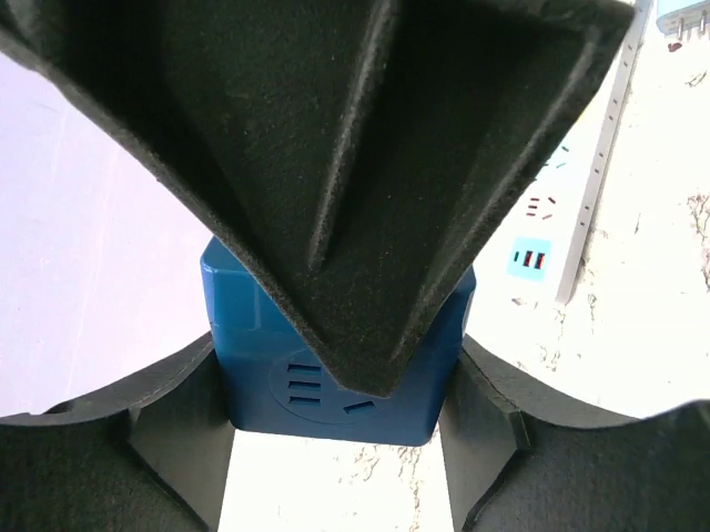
Robot, is the white power strip located at [530, 257] under 30 cm from your finger tips?
yes
For the next grasp on the blue cube adapter located at [282, 392], shift left or shift right?
left
